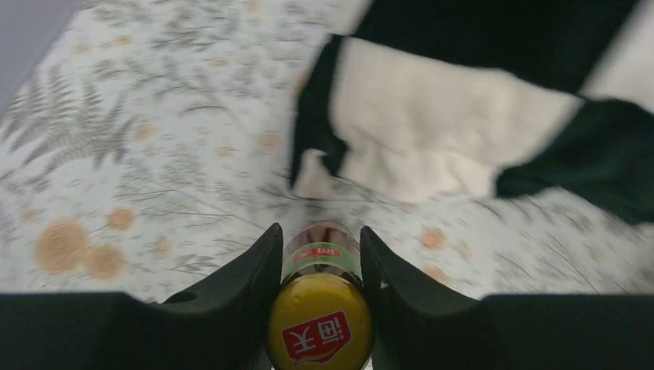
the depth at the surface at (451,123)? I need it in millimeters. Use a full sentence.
Seen from the camera, the surface at (451,123) lies at a depth of 222mm.
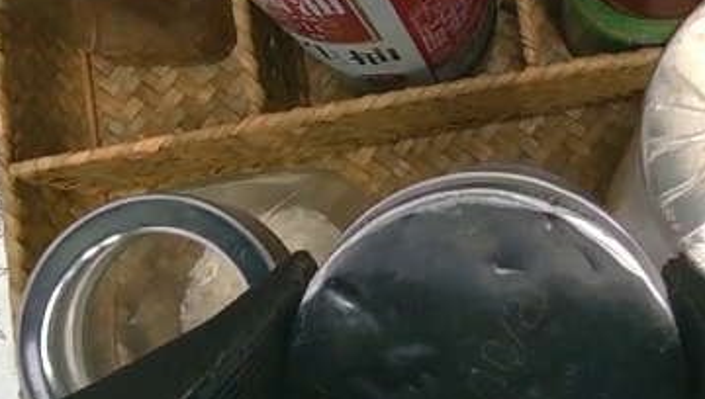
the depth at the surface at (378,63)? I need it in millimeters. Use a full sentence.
Seen from the camera, the surface at (378,63) lies at a depth of 239mm.
